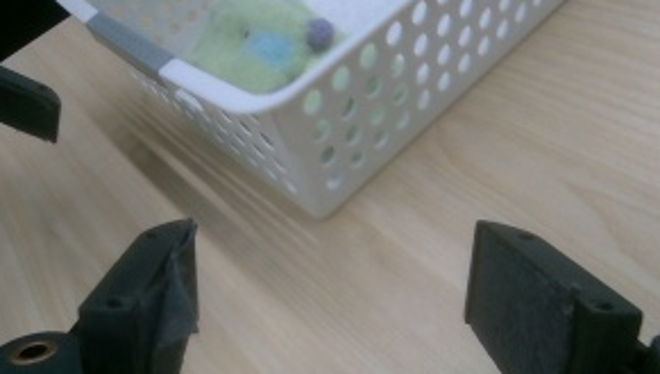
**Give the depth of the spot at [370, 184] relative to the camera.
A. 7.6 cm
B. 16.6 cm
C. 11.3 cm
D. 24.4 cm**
D.

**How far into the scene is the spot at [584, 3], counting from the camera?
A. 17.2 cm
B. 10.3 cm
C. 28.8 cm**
C.

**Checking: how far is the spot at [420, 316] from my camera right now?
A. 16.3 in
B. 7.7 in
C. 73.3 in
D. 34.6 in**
B.

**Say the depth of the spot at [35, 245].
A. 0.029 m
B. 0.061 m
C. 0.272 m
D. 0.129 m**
C.

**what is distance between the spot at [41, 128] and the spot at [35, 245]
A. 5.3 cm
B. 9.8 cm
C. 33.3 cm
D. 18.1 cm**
B.

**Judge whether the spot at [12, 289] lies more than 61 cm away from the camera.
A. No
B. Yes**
A.

